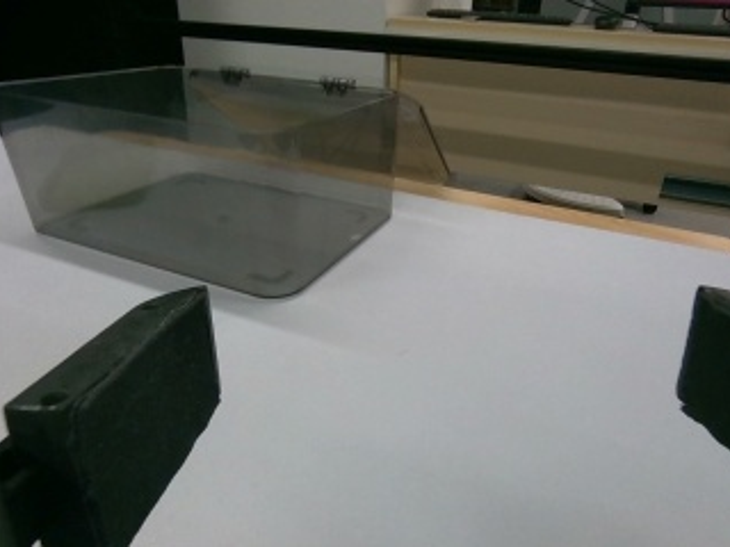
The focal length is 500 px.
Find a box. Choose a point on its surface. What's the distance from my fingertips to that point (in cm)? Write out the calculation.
Where the fingertips would meet: at (441, 311), depth ~ 11.2 cm
Box: at (211, 174), depth ~ 26.1 cm
Forward = object depth - fingertip depth = 26.1 - 11.2 = 14.9 cm
Right of the fingertips ~ -11.0 cm
Down from the fingertips ~ -6.1 cm
Total distance = sqrt(forward**2 + right**2 + down**2) = sqrt(14.9**2 + (-11.0)**2 + (-6.1)**2) = 19.5 cm
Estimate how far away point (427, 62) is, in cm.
140.5
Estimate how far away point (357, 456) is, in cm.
19.2
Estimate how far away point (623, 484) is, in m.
0.187
